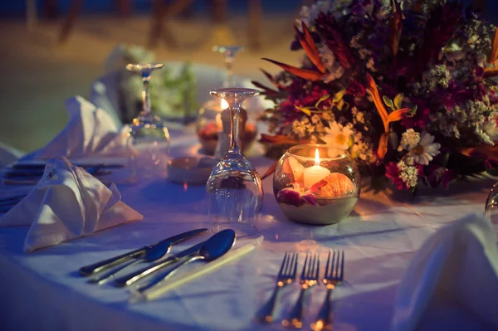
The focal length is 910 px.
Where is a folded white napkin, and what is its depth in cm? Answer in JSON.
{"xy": [85, 133], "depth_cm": 153.0}
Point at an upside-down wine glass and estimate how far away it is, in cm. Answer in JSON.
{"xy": [234, 178], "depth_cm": 117.4}
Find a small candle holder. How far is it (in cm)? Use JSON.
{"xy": [316, 184], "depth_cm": 114.6}
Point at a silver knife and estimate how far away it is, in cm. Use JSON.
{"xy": [133, 255], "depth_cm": 104.3}
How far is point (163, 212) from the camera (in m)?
1.221
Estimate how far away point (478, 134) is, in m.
1.266
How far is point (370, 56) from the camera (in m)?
1.244
